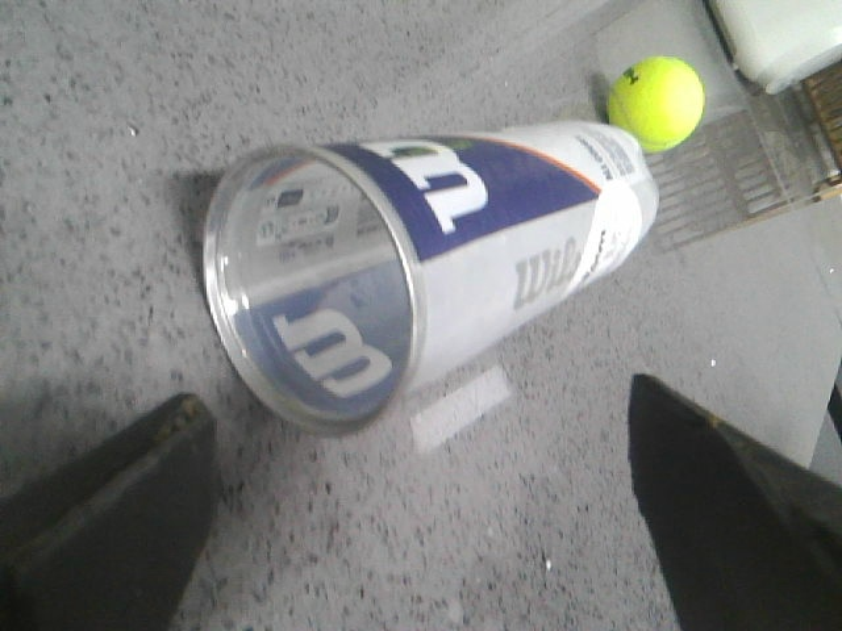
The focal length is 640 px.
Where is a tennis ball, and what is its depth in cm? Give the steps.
Pixel: (655, 101)
Opposite edges: (623, 73), (693, 129)
Span in pixels = sqrt((693 - 623)^2 + (129 - 73)^2) = 90 px
True span: about 6.4 cm
Distance = focal length * true span / span in pixels = 640 * 6.4 / 90 = 45.5 cm
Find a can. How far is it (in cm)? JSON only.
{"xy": [370, 263], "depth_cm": 24.5}
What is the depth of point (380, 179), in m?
0.158
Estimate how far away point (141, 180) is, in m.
0.187
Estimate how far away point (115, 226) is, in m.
0.177
